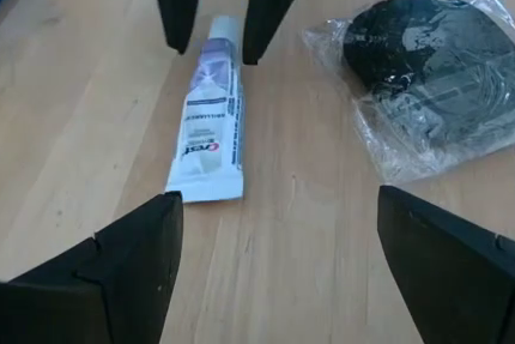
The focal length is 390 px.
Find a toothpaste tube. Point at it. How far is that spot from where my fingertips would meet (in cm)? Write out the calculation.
Where the fingertips would meet: at (277, 201), depth ≈ 11.0 cm
Toothpaste tube: at (207, 168), depth ≈ 16.5 cm
Forward = object depth - fingertip depth = 16.5 - 11.0 = 5.5 cm
Right of the fingertips ≈ -2.4 cm
Down from the fingertips ≈ -0.4 cm
Straight-line distance = sqrt(forward^2 + right^2 + down^2) = sqrt(5.5^2 + (-2.4)^2 + (-0.4)^2) = 6.0 cm
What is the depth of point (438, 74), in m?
0.181
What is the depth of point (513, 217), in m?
0.149
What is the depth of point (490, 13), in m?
0.216
